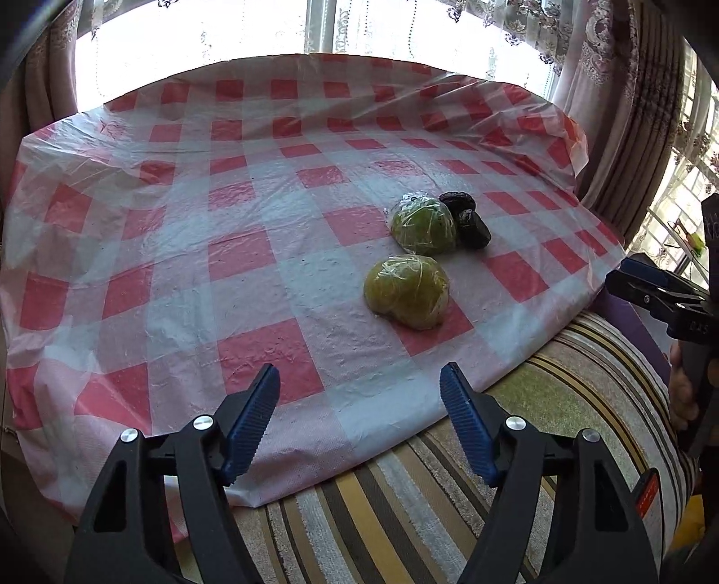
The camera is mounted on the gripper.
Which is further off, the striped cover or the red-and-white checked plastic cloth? The red-and-white checked plastic cloth.
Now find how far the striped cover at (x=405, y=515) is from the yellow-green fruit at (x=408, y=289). 13.2 cm.
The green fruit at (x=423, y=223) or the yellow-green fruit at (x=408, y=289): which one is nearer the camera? The yellow-green fruit.
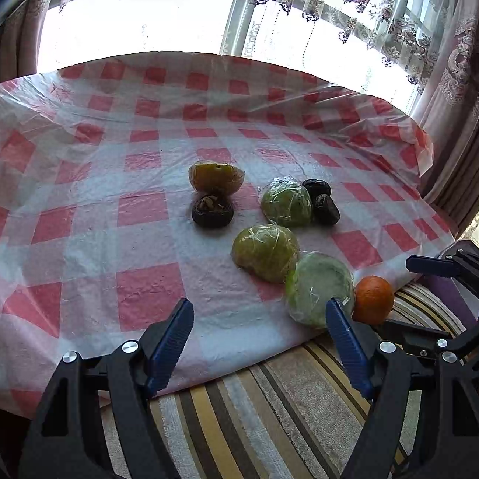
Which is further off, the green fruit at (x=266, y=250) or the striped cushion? The green fruit.
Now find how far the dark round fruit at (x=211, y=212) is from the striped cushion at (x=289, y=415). 18.2 cm.
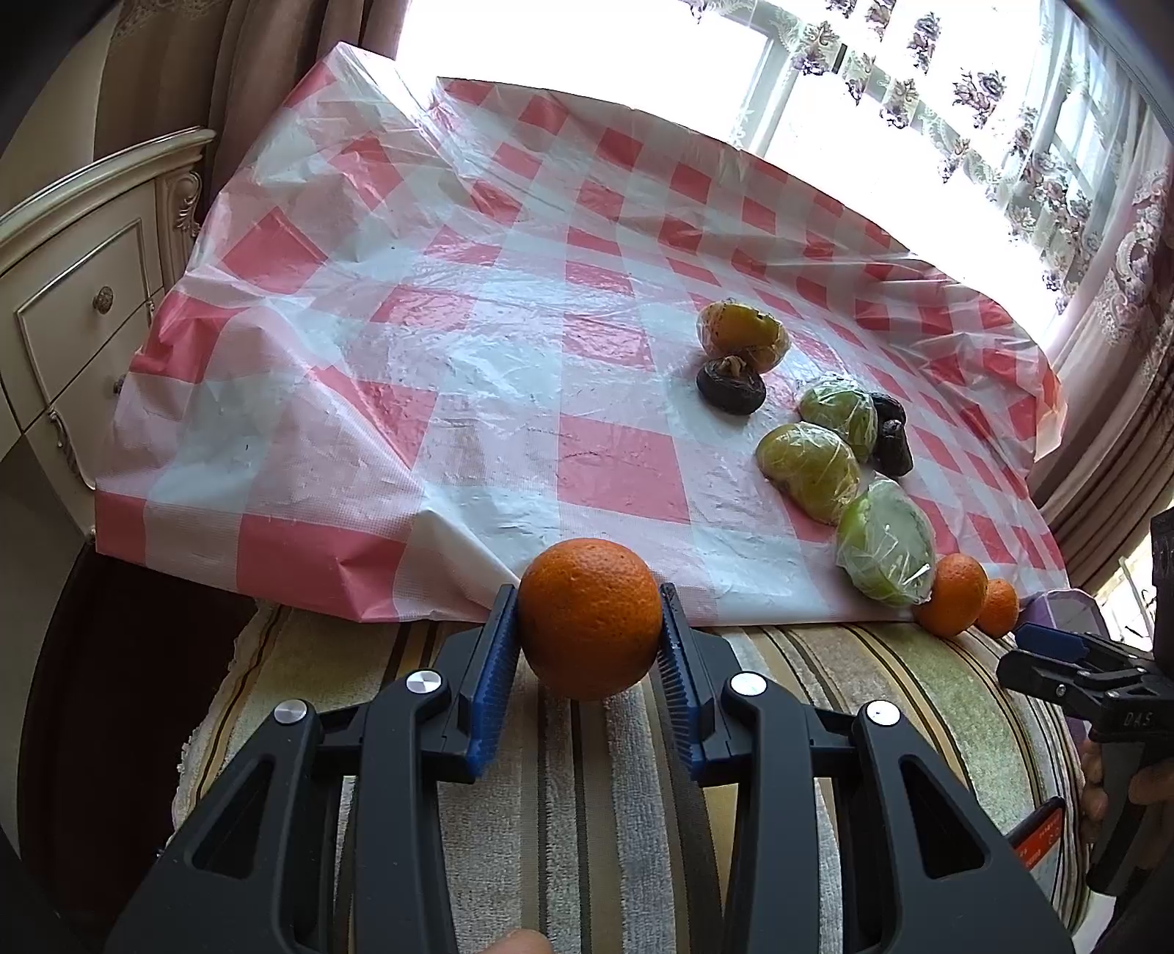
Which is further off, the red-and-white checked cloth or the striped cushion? The red-and-white checked cloth.
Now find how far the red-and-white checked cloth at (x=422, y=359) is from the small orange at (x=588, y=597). 16.7 cm.
